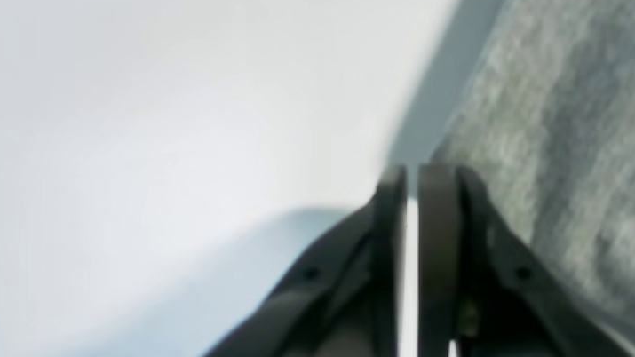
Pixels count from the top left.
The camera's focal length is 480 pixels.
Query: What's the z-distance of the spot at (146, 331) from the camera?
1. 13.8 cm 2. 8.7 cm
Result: 1
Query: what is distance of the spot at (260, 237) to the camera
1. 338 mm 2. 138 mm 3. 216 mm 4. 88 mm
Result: 2
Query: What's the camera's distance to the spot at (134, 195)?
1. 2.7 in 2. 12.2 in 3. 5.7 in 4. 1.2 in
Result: 3
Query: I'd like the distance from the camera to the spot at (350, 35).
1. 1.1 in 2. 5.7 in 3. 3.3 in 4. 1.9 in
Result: 2
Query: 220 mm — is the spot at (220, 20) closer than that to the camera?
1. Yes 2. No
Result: 1
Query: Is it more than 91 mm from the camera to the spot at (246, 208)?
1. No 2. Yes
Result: 2
